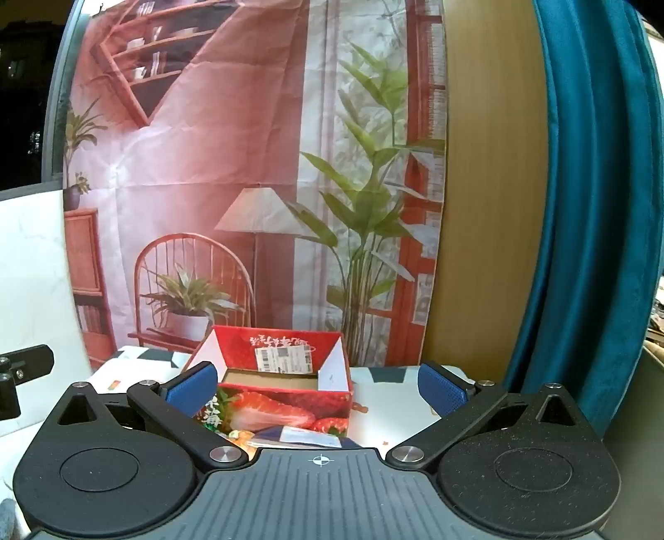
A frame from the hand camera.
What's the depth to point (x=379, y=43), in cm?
Looks like 63.6 centimeters.
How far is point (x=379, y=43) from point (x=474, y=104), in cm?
Estimated: 30.6 centimeters.
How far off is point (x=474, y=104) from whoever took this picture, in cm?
It's about 64.6 centimeters away.
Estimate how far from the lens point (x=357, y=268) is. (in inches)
It's roughly 33.0 inches from the lens.
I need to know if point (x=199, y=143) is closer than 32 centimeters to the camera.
No
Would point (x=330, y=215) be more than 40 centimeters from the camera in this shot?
Yes
